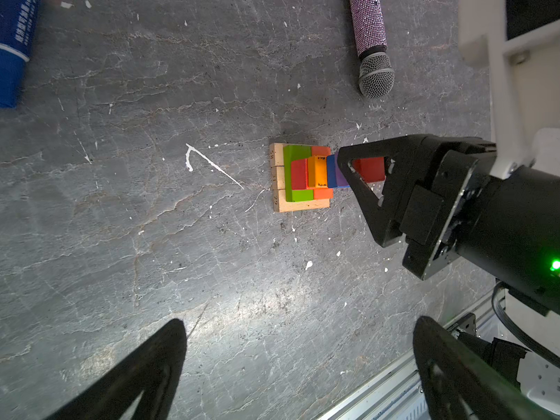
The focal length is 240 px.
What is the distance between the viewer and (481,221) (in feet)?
0.372

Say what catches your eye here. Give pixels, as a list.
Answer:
- red cube (369, 169)
- purple cube (340, 180)

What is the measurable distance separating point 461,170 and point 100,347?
287mm

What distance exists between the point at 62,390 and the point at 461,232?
306 millimetres

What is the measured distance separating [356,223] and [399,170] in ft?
0.720

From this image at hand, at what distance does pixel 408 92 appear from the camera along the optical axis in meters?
0.402

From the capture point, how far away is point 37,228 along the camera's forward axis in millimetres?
195

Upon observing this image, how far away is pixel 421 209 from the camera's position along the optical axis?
0.399 ft

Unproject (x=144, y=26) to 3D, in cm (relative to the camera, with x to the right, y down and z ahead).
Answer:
(-12.1, -15.6, 21.8)

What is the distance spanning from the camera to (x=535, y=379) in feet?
1.088

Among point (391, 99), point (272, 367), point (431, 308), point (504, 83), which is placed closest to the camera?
point (504, 83)

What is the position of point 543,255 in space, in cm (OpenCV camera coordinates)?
(11.8, 1.9, 9.6)

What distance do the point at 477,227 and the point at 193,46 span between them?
27.7 centimetres

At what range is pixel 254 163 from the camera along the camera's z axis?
0.271 m

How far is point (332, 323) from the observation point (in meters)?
0.333

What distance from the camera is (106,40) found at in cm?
20.6

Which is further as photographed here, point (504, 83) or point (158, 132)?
point (158, 132)

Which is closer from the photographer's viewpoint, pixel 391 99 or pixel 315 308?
pixel 315 308
